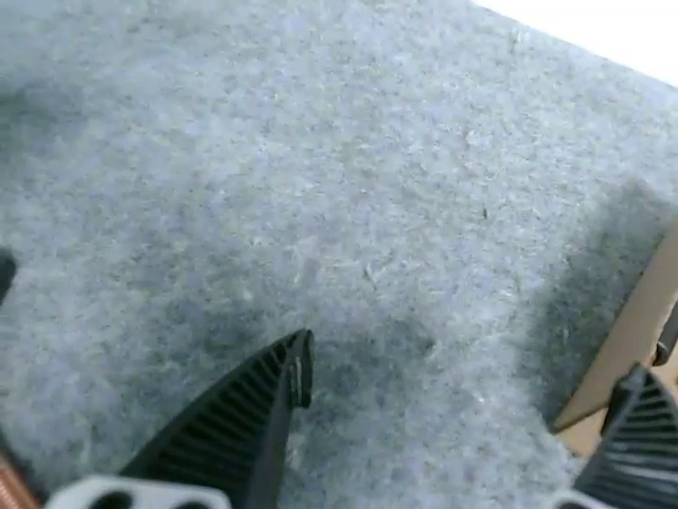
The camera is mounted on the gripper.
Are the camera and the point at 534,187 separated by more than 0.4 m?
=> no
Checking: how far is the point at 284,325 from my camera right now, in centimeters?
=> approx. 19.2 cm
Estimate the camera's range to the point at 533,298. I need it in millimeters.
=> approx. 219 mm
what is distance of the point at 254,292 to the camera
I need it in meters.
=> approx. 0.199 m
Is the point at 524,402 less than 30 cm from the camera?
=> yes
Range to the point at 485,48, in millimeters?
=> approx. 341 mm
